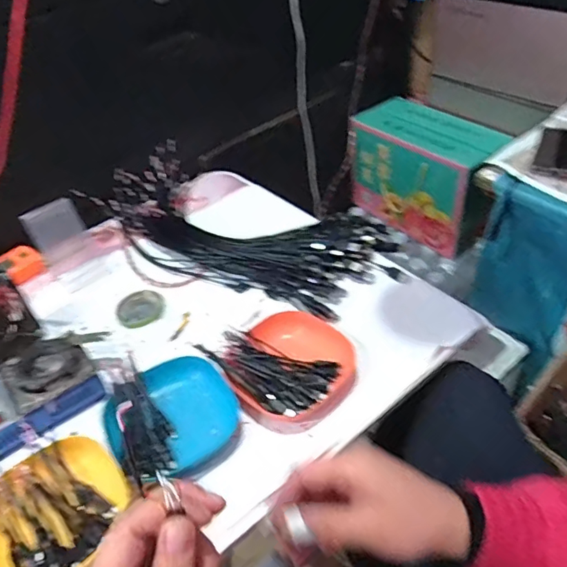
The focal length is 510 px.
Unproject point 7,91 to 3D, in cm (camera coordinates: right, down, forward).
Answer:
(-28.1, -19.6, 52.4)

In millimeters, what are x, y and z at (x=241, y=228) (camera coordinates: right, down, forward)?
(-75, -96, 904)

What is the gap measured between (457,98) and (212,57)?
54.3cm

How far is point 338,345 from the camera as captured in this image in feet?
2.020

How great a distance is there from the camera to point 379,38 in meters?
1.115

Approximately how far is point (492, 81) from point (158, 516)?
1168 mm

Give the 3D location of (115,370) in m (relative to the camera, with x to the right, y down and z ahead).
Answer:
(-0.198, 0.102, 0.605)

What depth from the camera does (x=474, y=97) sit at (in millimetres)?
1104

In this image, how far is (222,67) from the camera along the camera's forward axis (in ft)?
3.171

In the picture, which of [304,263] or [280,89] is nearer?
[304,263]

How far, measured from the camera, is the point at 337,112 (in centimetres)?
115.2

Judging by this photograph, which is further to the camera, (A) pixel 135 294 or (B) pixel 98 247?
(B) pixel 98 247

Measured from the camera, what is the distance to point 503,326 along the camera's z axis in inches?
39.10

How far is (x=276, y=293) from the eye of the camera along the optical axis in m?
0.713

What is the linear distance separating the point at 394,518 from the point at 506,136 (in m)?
0.952

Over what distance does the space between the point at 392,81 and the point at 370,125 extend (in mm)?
141

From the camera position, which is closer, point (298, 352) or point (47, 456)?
point (47, 456)

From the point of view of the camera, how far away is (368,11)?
1049 mm

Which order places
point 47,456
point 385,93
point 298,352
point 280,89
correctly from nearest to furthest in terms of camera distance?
point 47,456, point 298,352, point 280,89, point 385,93

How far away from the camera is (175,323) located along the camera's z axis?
0.703 m

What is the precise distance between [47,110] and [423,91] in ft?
2.675

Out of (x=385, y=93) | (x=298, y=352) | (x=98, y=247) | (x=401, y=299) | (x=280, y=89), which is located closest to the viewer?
(x=298, y=352)

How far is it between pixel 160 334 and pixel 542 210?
601 mm
